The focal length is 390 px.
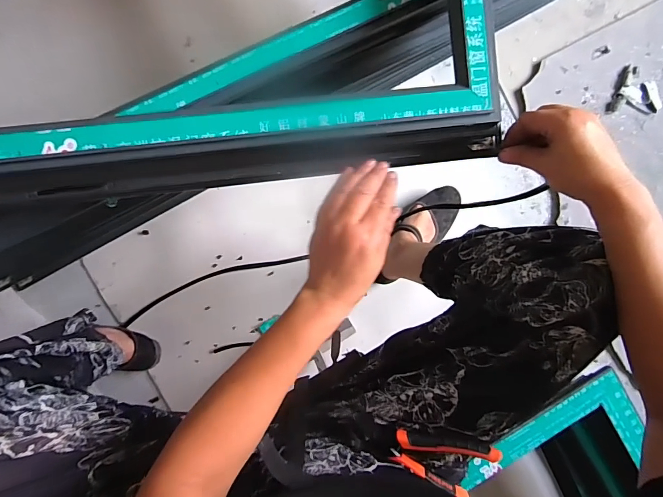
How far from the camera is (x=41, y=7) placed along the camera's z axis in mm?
837

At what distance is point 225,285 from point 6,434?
470 mm

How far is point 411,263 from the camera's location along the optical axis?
2.348 feet

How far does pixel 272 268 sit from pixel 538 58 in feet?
2.446

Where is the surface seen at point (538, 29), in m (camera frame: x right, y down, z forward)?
(0.461, -0.481, 0.857)

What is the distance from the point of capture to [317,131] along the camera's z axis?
0.391m

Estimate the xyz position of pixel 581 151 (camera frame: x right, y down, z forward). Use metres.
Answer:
(0.237, -0.091, 0.356)

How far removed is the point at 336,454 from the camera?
1.380ft

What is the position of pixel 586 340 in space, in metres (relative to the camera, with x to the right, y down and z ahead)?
(0.252, 0.091, 0.360)

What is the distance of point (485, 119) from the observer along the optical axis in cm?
39.8

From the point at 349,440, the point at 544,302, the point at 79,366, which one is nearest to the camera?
the point at 544,302

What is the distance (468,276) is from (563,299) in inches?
5.83

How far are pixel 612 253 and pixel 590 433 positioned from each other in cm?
49.5

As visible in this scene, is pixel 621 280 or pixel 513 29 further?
pixel 513 29

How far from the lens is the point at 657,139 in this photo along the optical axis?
0.876 meters

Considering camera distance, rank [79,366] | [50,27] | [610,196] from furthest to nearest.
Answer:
[50,27], [79,366], [610,196]

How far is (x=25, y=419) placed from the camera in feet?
1.393

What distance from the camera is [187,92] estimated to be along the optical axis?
45.4cm

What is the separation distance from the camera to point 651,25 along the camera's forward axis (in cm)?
86.0

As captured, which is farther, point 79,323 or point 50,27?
point 50,27

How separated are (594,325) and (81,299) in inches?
39.27

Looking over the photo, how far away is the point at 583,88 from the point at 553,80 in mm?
70

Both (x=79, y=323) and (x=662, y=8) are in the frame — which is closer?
(x=79, y=323)
